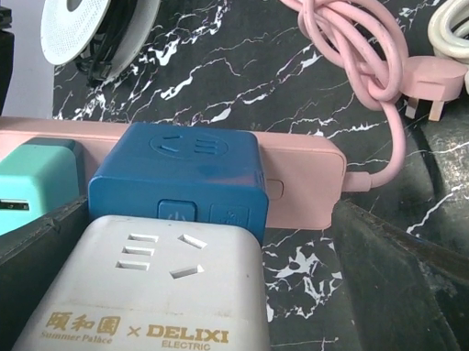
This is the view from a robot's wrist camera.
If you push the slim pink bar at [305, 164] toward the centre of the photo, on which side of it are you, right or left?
right
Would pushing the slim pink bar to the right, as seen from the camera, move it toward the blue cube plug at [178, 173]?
no
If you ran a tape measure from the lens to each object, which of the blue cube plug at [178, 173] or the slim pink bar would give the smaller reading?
the blue cube plug
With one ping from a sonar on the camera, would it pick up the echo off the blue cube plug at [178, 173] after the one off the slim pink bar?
no
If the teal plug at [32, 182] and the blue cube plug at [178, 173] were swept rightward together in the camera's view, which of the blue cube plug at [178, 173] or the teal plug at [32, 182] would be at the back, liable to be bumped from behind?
the teal plug
